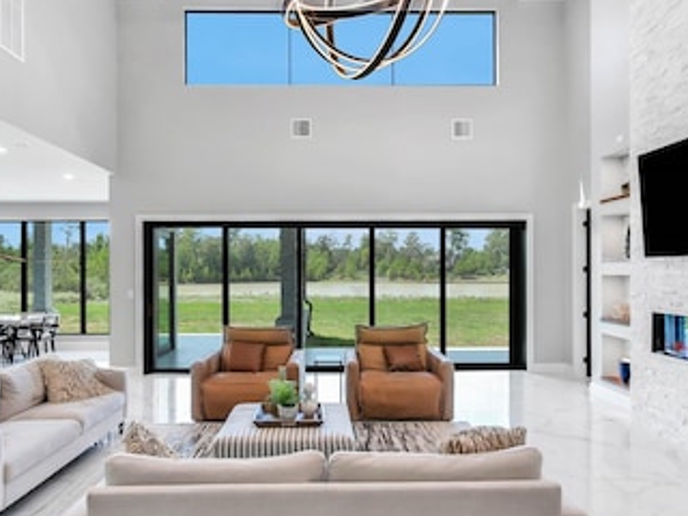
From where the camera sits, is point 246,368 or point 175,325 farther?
point 175,325

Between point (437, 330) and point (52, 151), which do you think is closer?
point (52, 151)

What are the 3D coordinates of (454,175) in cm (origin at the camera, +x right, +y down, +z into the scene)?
(160, -118, 889)

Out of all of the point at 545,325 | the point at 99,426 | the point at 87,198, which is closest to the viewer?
the point at 99,426

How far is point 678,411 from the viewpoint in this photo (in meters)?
5.21

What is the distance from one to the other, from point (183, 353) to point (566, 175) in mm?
6185

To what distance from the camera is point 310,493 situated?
2.20 metres

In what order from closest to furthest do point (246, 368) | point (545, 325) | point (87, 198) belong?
point (246, 368) → point (545, 325) → point (87, 198)

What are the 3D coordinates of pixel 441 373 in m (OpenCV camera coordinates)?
(0.93, 1.10, 5.74)

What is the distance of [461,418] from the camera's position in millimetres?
6162

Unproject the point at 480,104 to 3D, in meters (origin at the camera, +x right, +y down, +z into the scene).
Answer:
(1.97, -2.20, 8.90)

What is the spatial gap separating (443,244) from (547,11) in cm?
364

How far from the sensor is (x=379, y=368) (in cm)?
598

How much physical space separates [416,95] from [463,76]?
2.54 ft

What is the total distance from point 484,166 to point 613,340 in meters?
3.07

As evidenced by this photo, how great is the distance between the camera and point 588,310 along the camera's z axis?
818 centimetres

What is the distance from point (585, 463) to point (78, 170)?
7.03 metres

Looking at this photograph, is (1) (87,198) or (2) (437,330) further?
(1) (87,198)

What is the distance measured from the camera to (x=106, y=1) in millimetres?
8411

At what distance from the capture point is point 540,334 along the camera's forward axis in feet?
28.9

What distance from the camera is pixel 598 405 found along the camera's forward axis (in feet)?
21.9

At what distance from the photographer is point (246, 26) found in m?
8.92

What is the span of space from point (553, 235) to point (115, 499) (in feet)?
25.6
